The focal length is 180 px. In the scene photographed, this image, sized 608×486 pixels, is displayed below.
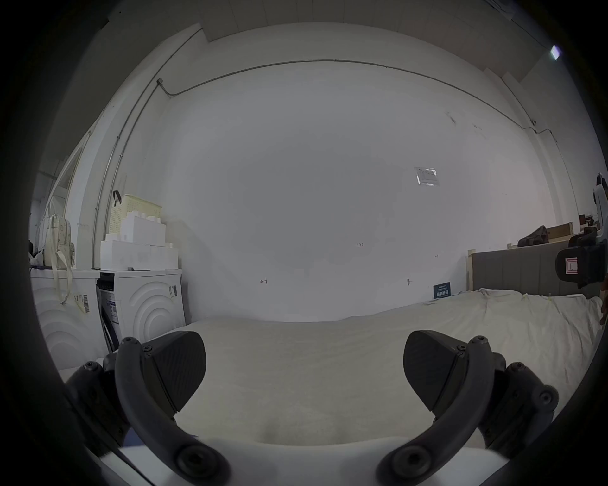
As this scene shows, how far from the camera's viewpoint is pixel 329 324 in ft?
3.172

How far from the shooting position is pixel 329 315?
109.3cm

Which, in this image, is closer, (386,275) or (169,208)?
(386,275)

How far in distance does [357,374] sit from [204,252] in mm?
1217

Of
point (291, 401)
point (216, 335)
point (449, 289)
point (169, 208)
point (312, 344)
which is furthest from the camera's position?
point (169, 208)

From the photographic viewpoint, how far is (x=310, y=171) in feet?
3.967

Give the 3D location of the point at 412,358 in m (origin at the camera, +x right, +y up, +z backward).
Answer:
(0.057, -0.061, -0.072)

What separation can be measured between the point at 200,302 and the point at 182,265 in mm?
318

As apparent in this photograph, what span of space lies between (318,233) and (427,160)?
115.3 centimetres

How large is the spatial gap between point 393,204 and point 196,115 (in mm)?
2092

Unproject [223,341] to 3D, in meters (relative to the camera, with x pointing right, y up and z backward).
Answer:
(-0.373, -0.454, -0.698)

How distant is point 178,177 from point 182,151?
289 millimetres

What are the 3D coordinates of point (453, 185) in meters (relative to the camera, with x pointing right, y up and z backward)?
(1.302, 0.506, -1.157)

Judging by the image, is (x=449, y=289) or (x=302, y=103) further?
(x=302, y=103)

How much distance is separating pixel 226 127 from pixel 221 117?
0.184 m

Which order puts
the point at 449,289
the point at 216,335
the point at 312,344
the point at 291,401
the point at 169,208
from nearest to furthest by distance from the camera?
1. the point at 291,401
2. the point at 312,344
3. the point at 216,335
4. the point at 449,289
5. the point at 169,208

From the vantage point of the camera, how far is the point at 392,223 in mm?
1148

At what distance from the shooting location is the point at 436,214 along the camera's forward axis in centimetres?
114.0

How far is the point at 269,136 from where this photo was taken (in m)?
1.259

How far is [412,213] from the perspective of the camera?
1.150 metres

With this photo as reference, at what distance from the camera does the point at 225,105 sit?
1.336 metres

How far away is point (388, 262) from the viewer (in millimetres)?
1120

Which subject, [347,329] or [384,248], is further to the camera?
[384,248]
